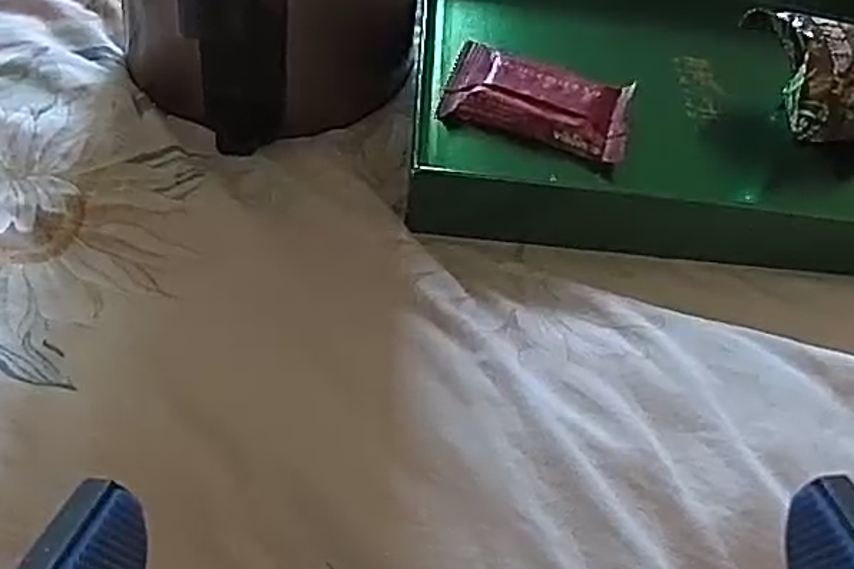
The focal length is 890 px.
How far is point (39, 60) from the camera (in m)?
0.377
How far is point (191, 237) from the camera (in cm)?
32.1
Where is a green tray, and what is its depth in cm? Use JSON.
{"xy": [722, 230], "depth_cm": 35.2}
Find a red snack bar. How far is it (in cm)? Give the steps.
Pixel: (539, 105)
Edges: (448, 81), (626, 130)
Size in the image = sqrt((626 - 448)^2 + (130 - 81)^2) = 185 px
Real size: about 8.6 cm
Distance from the camera = focal length * real size / size in the image = 890 * 8.6 / 185 = 41.4 cm
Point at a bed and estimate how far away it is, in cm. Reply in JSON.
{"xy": [493, 430], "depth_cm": 26.6}
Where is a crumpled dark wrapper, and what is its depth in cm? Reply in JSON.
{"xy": [837, 79], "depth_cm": 40.2}
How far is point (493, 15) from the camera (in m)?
0.462
